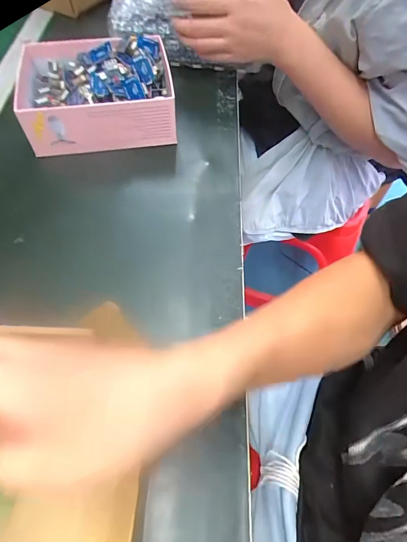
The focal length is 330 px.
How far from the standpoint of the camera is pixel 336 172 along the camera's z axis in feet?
1.916

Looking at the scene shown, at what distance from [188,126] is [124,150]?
8.8 centimetres

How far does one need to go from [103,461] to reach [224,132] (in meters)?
0.382

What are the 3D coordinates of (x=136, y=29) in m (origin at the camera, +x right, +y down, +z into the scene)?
(-0.091, -0.328, 0.465)

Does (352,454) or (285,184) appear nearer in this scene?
(352,454)

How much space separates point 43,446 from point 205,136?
37.4 centimetres

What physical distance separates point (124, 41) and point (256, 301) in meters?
0.732

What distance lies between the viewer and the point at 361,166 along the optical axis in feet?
1.904

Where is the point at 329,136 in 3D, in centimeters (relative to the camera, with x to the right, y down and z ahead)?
(20.7, -21.9, 55.1)

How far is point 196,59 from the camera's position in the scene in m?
0.474

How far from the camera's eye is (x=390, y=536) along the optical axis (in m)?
0.219

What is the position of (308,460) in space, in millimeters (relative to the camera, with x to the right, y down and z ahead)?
(112, 202, 348)

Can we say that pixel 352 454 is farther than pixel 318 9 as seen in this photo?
No

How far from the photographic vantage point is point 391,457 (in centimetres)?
25.9

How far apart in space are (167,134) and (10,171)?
0.628ft

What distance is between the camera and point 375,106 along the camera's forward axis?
431 millimetres

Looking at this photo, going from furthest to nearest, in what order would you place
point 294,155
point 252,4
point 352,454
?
point 294,155 → point 252,4 → point 352,454

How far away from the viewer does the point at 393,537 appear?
8.60 inches

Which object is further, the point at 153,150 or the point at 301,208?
the point at 301,208

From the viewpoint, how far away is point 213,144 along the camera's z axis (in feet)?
1.365

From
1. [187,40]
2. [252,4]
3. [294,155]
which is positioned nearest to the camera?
[252,4]

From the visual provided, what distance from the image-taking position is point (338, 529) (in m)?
0.294

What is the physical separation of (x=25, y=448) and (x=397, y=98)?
0.499 m
